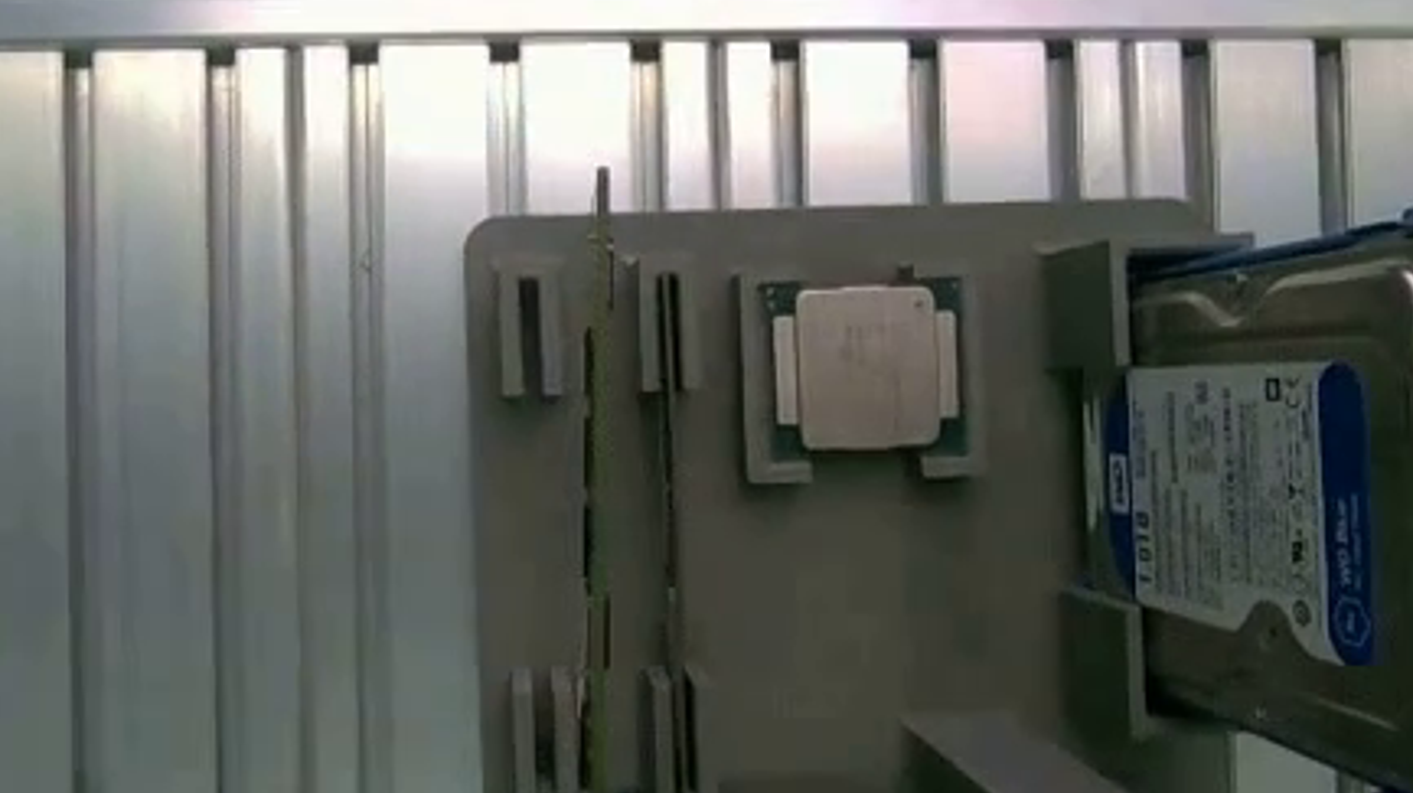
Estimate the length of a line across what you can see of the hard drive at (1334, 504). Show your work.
Real size ≈ 10.2 cm
Edge pixels: (1334, 243), (1334, 761)
Size in the image = 761 - 243 = 518 px
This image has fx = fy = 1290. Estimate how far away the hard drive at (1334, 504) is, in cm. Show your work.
Distance from the camera = focal length * real size / size in the image = 1290 * 10.2 / 518 = 25.4 cm
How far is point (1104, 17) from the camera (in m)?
0.37
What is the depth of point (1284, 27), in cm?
37.1
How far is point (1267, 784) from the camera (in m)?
0.36
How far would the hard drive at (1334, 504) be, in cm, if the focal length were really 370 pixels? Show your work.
Distance from the camera = focal length * real size / size in the image = 370 * 10.2 / 518 = 7.3 cm
